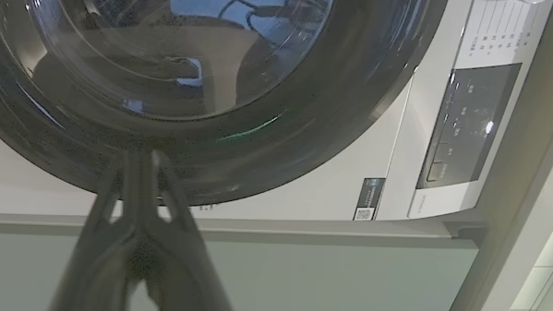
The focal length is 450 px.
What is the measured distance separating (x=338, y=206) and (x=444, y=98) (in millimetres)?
172

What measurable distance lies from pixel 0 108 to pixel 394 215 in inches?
19.14

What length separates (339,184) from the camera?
1.913 feet

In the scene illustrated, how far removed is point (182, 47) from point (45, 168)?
7.90 inches

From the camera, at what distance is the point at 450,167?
0.608 metres

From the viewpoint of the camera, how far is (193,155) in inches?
19.48

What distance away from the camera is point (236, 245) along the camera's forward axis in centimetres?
61.3

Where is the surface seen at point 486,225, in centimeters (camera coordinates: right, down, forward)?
(26.5, 8.8, 68.9)

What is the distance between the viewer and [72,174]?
471 mm

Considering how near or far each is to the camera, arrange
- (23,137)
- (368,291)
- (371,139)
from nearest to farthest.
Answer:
(23,137) → (371,139) → (368,291)

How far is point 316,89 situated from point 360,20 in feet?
0.253

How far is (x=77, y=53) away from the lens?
1.476 feet

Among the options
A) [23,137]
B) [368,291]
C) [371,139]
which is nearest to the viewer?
[23,137]

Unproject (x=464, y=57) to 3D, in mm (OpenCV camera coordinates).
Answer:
(188, -102, 521)

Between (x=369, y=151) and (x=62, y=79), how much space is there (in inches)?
13.92

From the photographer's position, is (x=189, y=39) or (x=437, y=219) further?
(x=437, y=219)

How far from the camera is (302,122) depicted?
1.605 feet

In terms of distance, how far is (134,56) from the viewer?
1.521 feet

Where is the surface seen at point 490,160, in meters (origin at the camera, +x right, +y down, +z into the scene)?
(0.247, 0.003, 0.623)

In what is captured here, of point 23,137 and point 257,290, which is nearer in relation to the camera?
point 23,137

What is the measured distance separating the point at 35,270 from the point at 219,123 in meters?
0.363

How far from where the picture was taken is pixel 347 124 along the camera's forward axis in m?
0.490
